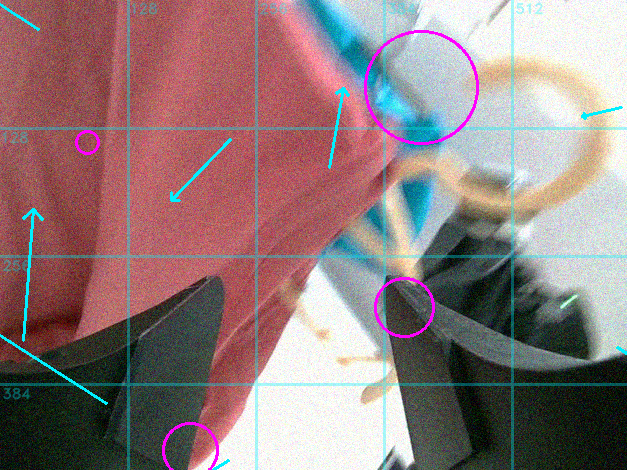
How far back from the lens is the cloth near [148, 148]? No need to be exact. It's 195 mm away.
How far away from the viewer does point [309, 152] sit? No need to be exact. Close to 166 mm.
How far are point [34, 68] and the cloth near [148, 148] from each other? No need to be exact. Around 74 mm, point to point.
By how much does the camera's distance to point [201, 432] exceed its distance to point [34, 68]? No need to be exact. Approximately 125 mm.
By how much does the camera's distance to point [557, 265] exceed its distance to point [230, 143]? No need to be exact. Roughly 493 mm.
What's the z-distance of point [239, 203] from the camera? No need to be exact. The camera is 189 mm from point [239, 203].
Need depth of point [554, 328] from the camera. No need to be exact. 309 mm.
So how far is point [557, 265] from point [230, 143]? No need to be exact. roughly 686 mm
